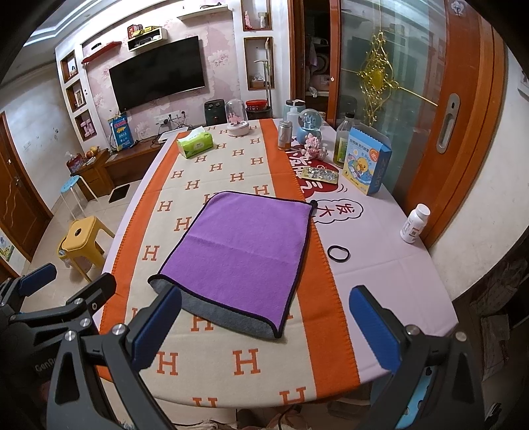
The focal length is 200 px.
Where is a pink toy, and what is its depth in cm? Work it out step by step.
Pixel: (313, 150)
Edge pixels: (304, 143), (325, 157)
Size in the image = √((325 − 304)² + (157 − 143)²) = 25 px
True size ≈ 8.6 cm
Depth = focal length × true size ÷ size in the image = 200 × 8.6 ÷ 25 = 68.8 cm
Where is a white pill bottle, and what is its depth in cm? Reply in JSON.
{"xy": [417, 218], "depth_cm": 37.7}
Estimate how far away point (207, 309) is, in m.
0.344
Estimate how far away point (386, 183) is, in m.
0.650
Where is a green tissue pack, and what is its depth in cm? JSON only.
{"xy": [199, 141], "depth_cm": 74.5}
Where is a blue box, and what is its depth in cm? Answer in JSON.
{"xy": [368, 154], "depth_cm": 48.7}
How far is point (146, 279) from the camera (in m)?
0.401
